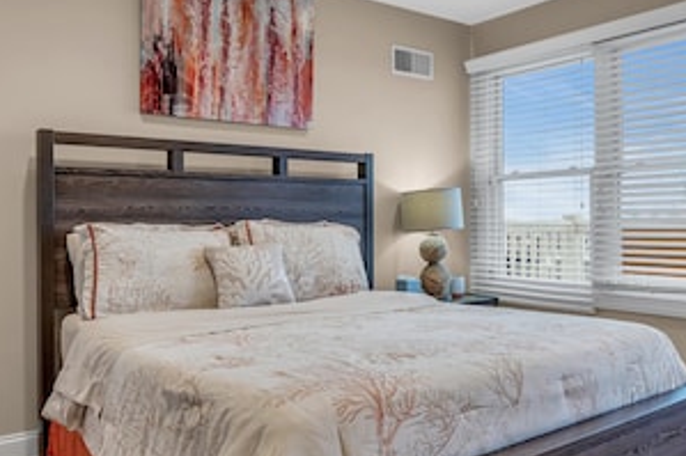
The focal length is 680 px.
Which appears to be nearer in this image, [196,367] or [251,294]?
[196,367]

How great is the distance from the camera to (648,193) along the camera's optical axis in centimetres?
361

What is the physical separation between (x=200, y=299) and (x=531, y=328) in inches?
61.4

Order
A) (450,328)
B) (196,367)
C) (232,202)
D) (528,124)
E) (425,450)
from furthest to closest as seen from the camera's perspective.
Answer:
(528,124)
(232,202)
(450,328)
(196,367)
(425,450)

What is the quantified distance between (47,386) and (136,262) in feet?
2.39

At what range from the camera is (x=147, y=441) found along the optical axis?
2044mm

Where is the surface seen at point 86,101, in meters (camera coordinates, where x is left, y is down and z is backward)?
(1.21, -0.62, -3.60)

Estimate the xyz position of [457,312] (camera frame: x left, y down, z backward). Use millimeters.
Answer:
(-513, 372, -2944)

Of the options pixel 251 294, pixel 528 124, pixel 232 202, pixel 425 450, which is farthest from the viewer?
pixel 528 124

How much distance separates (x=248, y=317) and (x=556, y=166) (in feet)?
7.64

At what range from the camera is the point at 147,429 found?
2.07m

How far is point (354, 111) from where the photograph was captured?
438cm

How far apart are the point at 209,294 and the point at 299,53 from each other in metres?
1.60

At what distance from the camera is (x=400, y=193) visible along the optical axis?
4585mm

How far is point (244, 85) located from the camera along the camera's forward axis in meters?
3.94

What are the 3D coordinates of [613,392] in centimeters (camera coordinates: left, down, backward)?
(-89, 55, -212)

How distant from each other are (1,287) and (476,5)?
3161 millimetres

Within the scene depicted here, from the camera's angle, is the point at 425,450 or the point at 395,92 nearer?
the point at 425,450

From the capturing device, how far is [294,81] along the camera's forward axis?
4.09m

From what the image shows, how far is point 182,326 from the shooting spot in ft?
9.08

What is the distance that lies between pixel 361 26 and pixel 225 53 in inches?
38.4

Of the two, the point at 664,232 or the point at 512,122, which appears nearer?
the point at 664,232

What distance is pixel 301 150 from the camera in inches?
163
